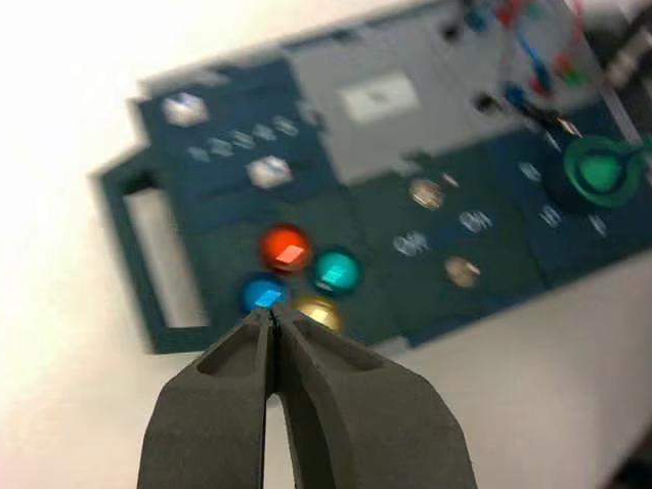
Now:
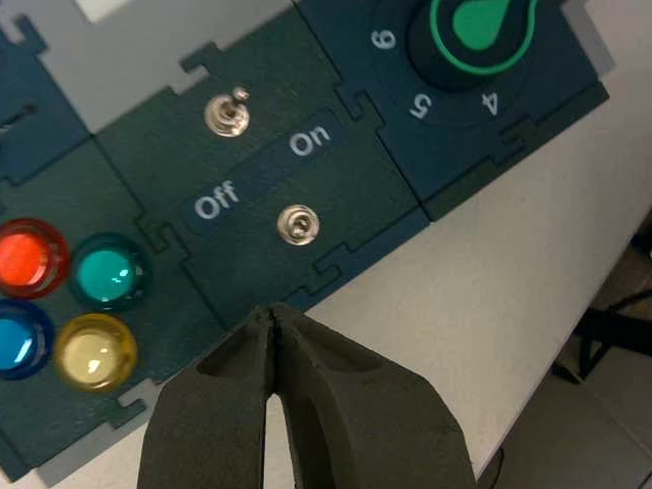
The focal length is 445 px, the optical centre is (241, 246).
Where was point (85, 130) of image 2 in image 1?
[336, 182]
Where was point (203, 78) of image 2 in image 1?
[414, 168]
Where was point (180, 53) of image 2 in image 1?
[400, 150]
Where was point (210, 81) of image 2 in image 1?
[418, 171]
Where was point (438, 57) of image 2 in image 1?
[568, 187]
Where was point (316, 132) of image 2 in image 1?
[481, 216]
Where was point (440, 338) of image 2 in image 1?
[526, 406]
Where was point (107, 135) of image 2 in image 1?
[352, 188]
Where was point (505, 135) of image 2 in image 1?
[604, 246]
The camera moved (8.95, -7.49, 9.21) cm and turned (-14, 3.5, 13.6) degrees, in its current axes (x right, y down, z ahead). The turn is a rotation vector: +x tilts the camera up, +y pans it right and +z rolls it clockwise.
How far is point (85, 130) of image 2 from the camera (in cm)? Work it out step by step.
Match in image 1: (336, 182)
Lens distortion: small
With the camera's turn undone = (336, 182) rotated by (14, -3.5, -13.6) degrees = (282, 48)
Shift in x = 282 - 85 = 197 px
Pixels from centre = 282 - 241 = 41 px
Depth = (focal length * move right - pixels from centre * move ahead) / shift = (445 * 8.95 - 41 * 9.21) / 197 = (3982.75 - 377.61) / 197 = 3605.14 / 197 = 18.3 cm
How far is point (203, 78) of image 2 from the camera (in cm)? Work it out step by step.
Match in image 1: (414, 168)
Lens distortion: small
With the camera's turn undone = (414, 168) rotated by (14, -3.5, -13.6) degrees = (359, 13)
Shift in x = 359 - 203 = 156 px
Pixels from centre = 359 - 241 = 118 px
Depth = (focal length * move right - pixels from centre * move ahead) / shift = (445 * 8.95 - 118 * 9.21) / 156 = (3982.75 - 1086.78) / 156 = 2895.97 / 156 = 18.6 cm
